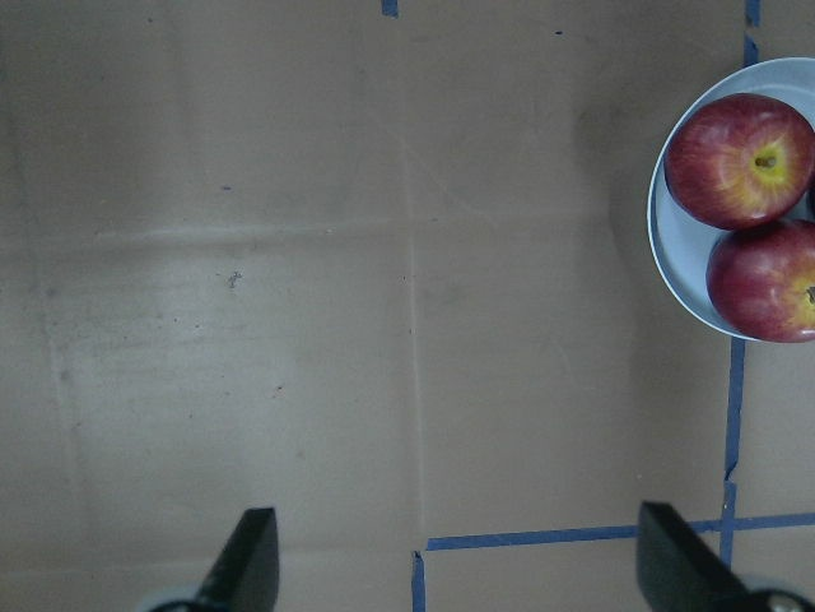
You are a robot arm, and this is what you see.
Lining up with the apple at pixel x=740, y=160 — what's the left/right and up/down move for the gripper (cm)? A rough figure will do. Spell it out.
Right: seventeen centimetres, up: twelve centimetres.
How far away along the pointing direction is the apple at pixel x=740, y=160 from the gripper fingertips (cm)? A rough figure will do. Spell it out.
Eighteen centimetres.
